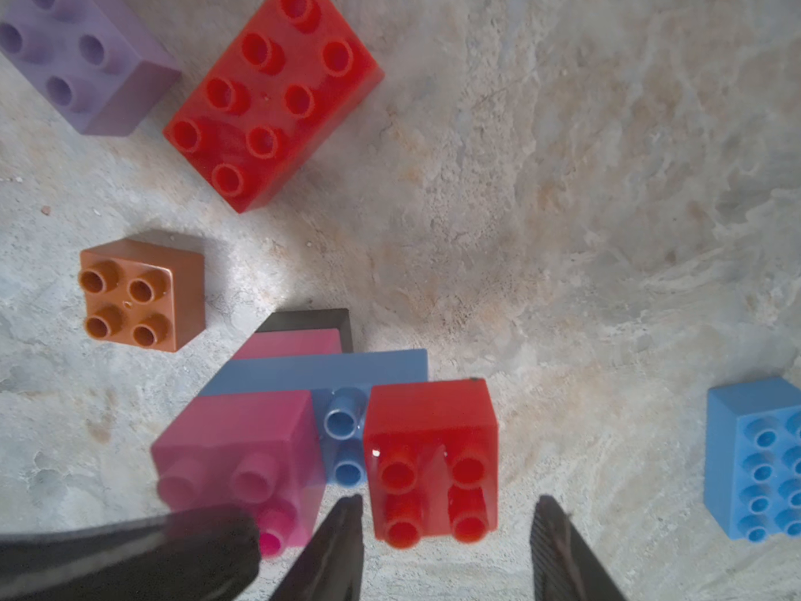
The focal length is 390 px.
<question>Would it be accurate to say the blue brick near [762, 417] is farther from the camera than the small red square lego brick near [432, 427]?</question>
<answer>yes</answer>
<question>Exchanging the small red square lego brick near [432, 427] with the blue brick near [762, 417], does the blue brick near [762, 417] travel toward the image's right or left side?</question>
<answer>left</answer>
<question>Would the blue brick near [762, 417] appear on the left or right if this photo were shown unmirrored?</question>
<answer>right</answer>
<question>Would the camera flash's light be stronger by the time it reached the small red square lego brick near [432, 427] than at the blue brick near [762, 417]?</question>
<answer>yes</answer>
